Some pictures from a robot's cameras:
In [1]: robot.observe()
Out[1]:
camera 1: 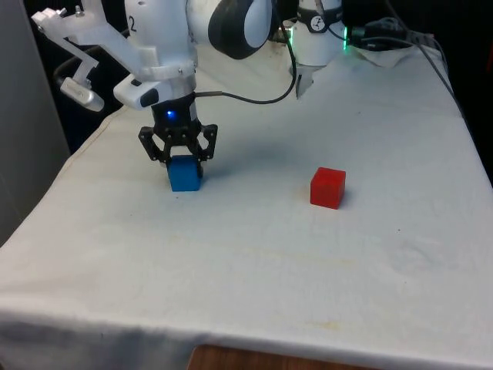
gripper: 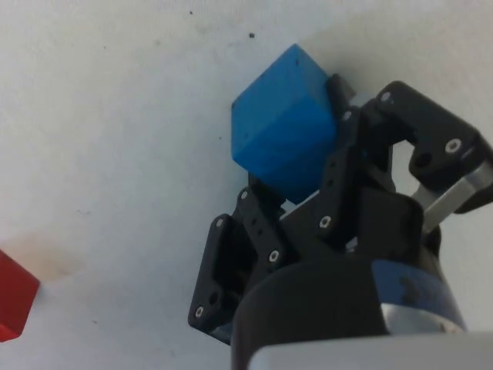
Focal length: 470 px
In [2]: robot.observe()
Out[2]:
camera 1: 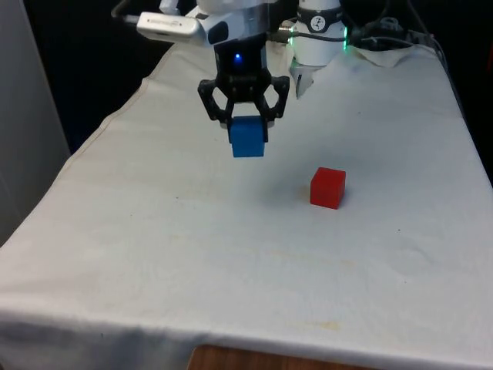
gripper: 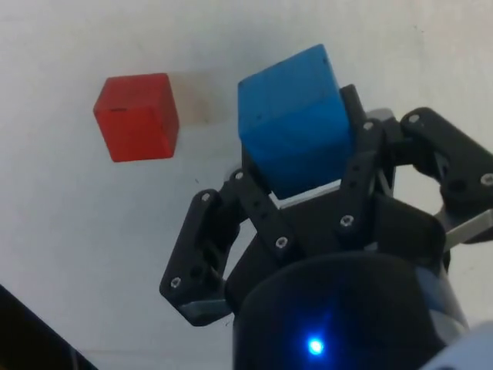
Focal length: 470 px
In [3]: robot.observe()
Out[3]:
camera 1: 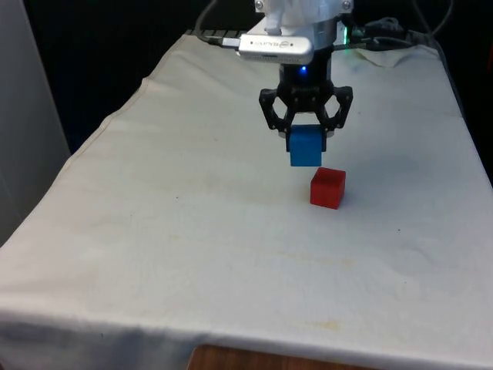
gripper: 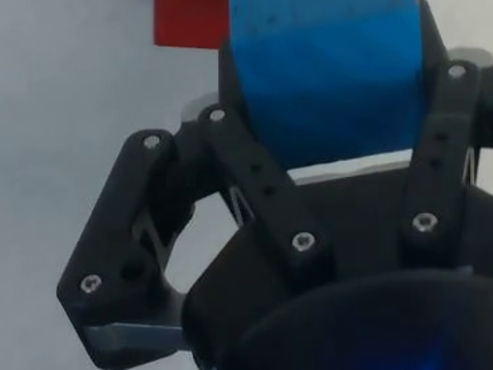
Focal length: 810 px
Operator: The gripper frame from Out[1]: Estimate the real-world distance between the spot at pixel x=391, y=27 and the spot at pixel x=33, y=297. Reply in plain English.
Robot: I'd say 31.4 cm.
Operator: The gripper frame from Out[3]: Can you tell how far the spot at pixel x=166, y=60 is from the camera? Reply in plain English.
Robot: The spot at pixel x=166, y=60 sits about 39.7 cm away.
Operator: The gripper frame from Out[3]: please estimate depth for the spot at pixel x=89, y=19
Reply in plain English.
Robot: 38.1 cm or so.
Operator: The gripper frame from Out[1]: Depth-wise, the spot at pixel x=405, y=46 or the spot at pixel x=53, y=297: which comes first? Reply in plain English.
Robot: The spot at pixel x=405, y=46 is nearer.
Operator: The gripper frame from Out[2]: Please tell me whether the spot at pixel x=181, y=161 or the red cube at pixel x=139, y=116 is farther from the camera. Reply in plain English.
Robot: Looks like the spot at pixel x=181, y=161.
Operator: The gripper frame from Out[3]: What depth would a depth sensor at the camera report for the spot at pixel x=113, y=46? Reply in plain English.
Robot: The camera is 39.1 cm from the spot at pixel x=113, y=46.
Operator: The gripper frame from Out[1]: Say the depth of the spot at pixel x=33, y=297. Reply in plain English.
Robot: Close to 36.3 cm.
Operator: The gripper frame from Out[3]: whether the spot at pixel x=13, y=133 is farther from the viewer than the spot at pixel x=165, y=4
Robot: Yes.
